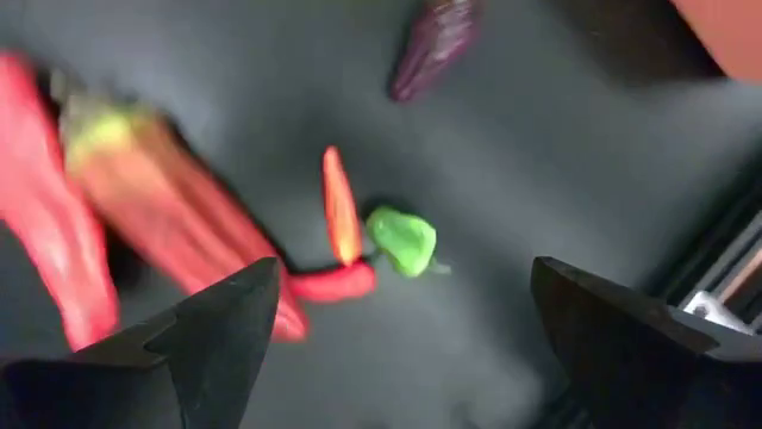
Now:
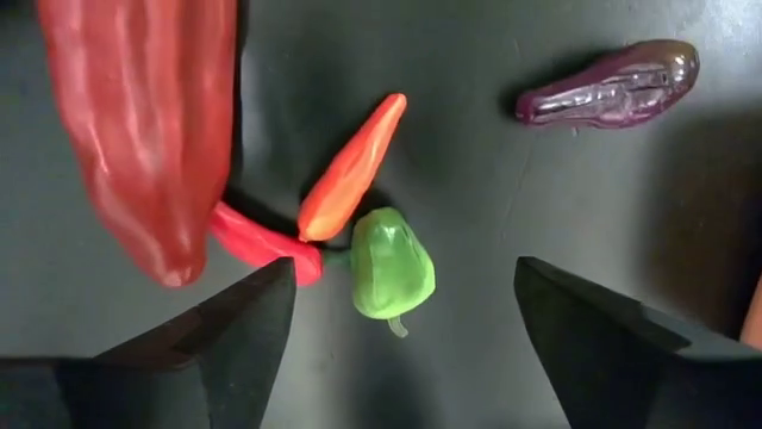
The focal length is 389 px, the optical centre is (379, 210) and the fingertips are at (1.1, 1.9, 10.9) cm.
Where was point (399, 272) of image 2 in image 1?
[406, 240]
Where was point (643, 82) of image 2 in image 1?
[444, 21]
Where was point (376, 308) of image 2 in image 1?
[410, 269]
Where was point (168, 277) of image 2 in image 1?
[296, 333]
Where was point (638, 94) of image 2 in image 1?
[448, 29]
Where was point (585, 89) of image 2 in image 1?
[416, 54]
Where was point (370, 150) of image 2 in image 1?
[337, 192]
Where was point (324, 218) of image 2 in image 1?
[345, 245]
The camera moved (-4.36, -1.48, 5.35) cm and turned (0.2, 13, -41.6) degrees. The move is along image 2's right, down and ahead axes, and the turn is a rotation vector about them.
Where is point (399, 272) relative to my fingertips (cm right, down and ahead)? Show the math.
Same point in image 1: (406, 240)
Lens distortion: small
Corrected for the turn = (406, 240) rotated by (-0.2, -13, 41.6) degrees = (297, 221)
Parallax in x = 297 - 399 = -102 px
Pixels from centre = 297 - 379 = -82 px
Depth = (focal length * move right - pixels from centre * move ahead) / parallax = (389 * (-4.36) - (-82) * 5.35) / (-102) = (-1696.04 - (-438.7)) / (-102) = -1257.34 / (-102) = 12.3 cm
Right of the camera = (x - centre x) * depth / focal length = (399 - 379) * 12.3 / 389 = 0.6 cm
Down from the camera = (y - centre y) * depth / focal length = (272 - 210) * 12.3 / 389 = 2.0 cm
Offset = (right, down, depth) - fingertips = (0.6, 2.0, 12.3) - (1.1, 1.9, 10.9) = (-0.5, 0.1, 1.4) cm
Between the fingers? maybe
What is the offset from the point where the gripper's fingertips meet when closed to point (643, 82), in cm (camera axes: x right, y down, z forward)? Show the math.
Same point in image 1: (444, 21)
Lens distortion: small
Corrected for the turn = (444, 21) rotated by (-0.2, -13, 41.6) degrees = (466, 88)
Parallax in x = 466 - 643 = -177 px
Pixels from centre = 466 - 379 = 87 px
Depth = (focal length * move right - pixels from centre * move ahead) / parallax = (389 * (-4.36) - 87 * 5.35) / (-177) = (-1696.04 - 465.45) / (-177) = -2161.49 / (-177) = 12.2 cm
Right of the camera = (x - centre x) * depth / focal length = (643 - 379) * 12.2 / 389 = 8.3 cm
Down from the camera = (y - centre y) * depth / focal length = (82 - 210) * 12.2 / 389 = -4.0 cm
Offset = (right, down, depth) - fingertips = (8.3, -4.0, 12.2) - (1.1, 1.9, 10.9) = (7.2, -5.9, 1.3) cm
Between the fingers? no
